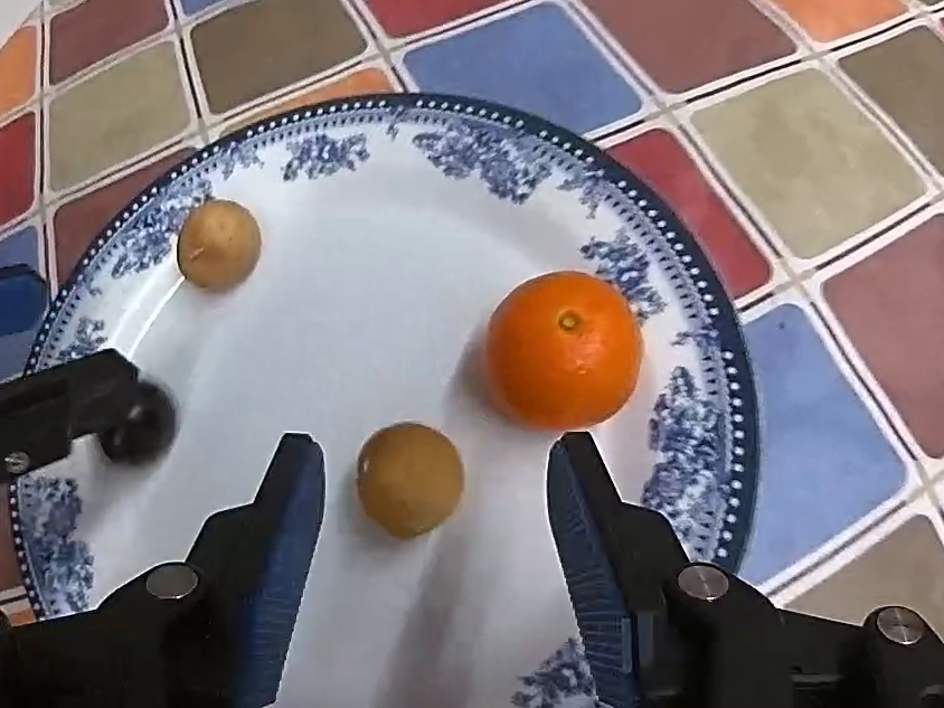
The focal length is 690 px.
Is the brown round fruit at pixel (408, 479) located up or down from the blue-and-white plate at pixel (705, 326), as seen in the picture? down
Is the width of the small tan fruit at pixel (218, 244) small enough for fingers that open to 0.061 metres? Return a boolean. true
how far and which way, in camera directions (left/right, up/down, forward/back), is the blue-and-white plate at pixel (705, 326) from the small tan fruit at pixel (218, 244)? right: 0.138 metres / down: 0.023 metres / back: 0.024 metres
